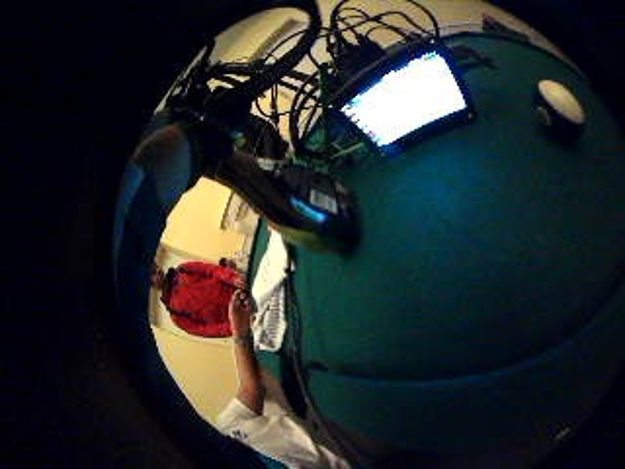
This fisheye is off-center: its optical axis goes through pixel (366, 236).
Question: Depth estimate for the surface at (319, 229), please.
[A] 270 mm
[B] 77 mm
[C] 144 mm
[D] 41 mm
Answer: C

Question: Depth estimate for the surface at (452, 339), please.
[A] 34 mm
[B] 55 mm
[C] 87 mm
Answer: C

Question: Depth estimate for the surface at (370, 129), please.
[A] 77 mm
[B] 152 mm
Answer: B

